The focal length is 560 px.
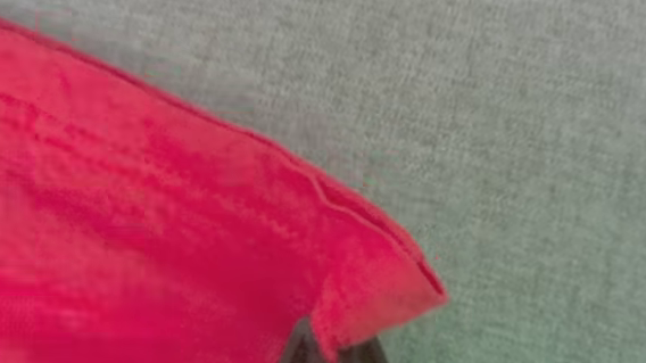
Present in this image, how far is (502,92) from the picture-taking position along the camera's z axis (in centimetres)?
13.1

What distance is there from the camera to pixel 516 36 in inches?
5.31

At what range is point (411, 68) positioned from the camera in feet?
0.442

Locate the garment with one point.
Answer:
(383, 289)

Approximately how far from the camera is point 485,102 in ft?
0.427

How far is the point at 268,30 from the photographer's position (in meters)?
0.141

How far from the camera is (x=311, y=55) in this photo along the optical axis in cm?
13.8

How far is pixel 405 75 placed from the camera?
0.440 ft

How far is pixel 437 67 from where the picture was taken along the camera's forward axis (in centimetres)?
13.4
